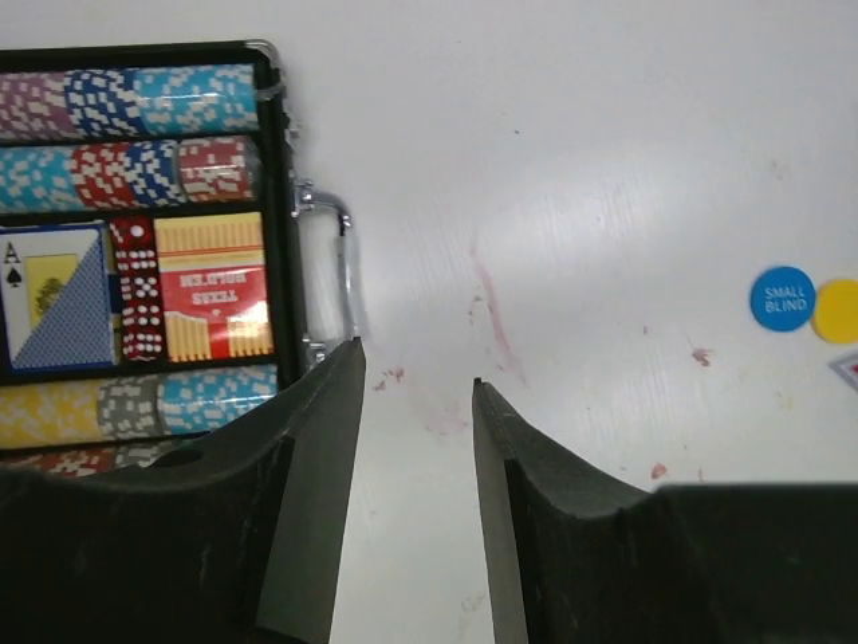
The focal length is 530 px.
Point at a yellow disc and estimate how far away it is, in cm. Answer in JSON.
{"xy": [835, 315], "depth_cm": 39.7}
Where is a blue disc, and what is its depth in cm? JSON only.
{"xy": [782, 294], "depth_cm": 39.2}
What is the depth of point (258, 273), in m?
0.33
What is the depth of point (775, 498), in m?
0.04
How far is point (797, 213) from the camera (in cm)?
39.5
